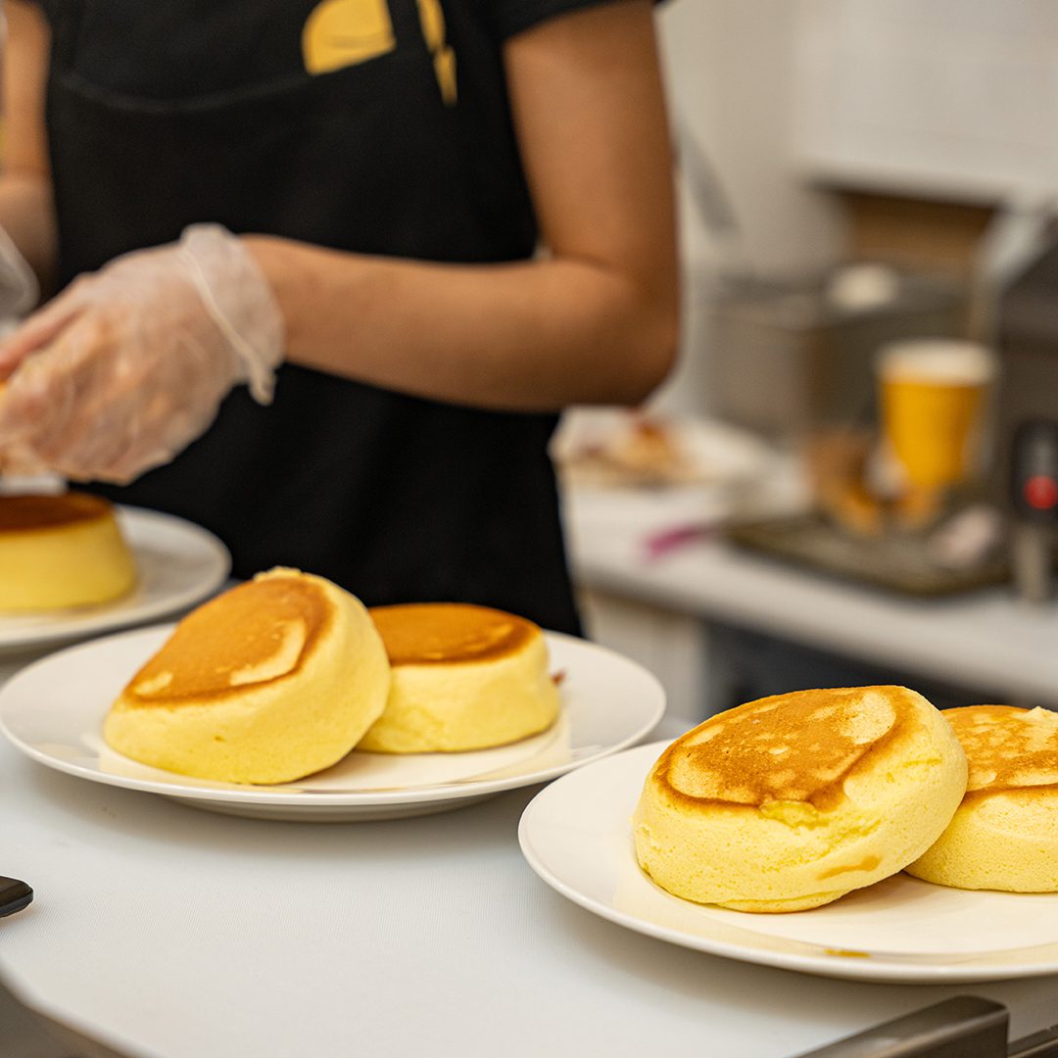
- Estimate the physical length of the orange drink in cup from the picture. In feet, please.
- 0.4 feet.
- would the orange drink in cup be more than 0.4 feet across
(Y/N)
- N.
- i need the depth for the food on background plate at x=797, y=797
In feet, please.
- 2.9 feet.
